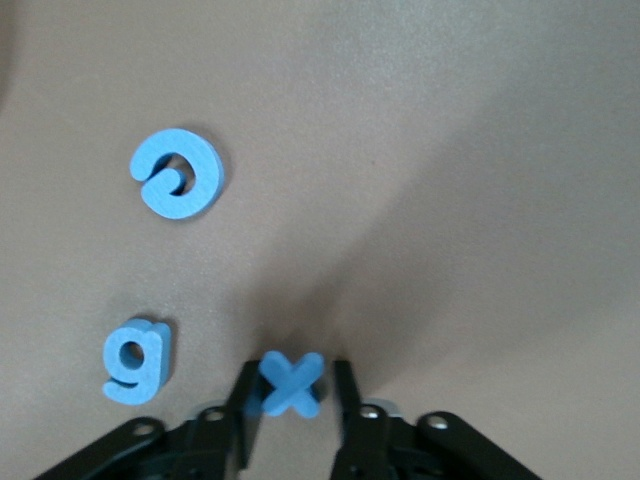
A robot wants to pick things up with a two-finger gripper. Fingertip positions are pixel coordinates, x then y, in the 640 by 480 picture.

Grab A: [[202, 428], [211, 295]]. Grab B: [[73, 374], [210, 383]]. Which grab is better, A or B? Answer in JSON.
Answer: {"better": "B", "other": "misses"}

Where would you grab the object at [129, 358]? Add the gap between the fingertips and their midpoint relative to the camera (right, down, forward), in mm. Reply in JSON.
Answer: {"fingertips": [[84, 354], [196, 364]], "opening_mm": 46, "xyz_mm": [-73, 48, 155]}

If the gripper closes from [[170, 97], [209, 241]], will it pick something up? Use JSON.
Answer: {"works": true}

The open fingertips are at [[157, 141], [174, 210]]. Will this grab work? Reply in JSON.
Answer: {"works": false, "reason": "too_narrow"}

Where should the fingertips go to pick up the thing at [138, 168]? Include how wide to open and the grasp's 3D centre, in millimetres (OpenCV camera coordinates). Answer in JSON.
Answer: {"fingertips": [[181, 243], [183, 98]], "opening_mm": 53, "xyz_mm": [-52, -25, 143]}

